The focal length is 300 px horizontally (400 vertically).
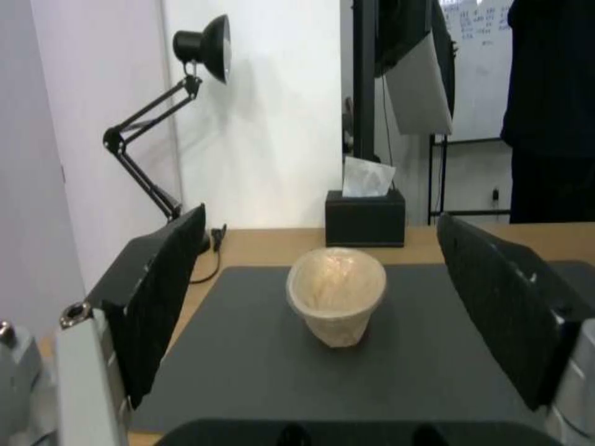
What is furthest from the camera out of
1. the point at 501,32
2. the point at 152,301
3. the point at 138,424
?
the point at 501,32

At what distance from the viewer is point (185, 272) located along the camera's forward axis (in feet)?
0.39

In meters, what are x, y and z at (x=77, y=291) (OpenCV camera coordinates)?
(-0.759, 0.174, 1.041)

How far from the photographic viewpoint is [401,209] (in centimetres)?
73.6

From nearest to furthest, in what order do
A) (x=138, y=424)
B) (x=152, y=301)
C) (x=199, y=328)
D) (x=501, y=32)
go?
(x=152, y=301) → (x=138, y=424) → (x=199, y=328) → (x=501, y=32)

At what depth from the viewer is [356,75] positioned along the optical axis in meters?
1.09

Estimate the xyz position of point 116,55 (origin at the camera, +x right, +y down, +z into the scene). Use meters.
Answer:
(-0.547, -0.386, 0.913)

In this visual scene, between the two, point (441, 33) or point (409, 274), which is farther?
point (441, 33)

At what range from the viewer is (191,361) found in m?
0.44

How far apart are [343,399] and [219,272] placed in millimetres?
409

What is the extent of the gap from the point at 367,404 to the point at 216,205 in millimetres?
738

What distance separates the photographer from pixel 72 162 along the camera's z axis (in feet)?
3.25

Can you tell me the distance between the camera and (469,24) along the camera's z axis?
2504 mm

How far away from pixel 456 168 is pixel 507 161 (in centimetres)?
43.7

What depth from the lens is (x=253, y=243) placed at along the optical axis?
849 mm

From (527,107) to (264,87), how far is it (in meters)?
1.07

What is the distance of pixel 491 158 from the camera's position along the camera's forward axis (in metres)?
2.73

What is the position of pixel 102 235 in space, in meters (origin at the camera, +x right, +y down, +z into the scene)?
(-0.658, 0.027, 1.023)

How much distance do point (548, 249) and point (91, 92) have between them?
1.30m

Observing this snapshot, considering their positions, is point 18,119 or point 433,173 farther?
point 433,173

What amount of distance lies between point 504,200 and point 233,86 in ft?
9.33

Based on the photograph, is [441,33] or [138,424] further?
[441,33]

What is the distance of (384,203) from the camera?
741 millimetres
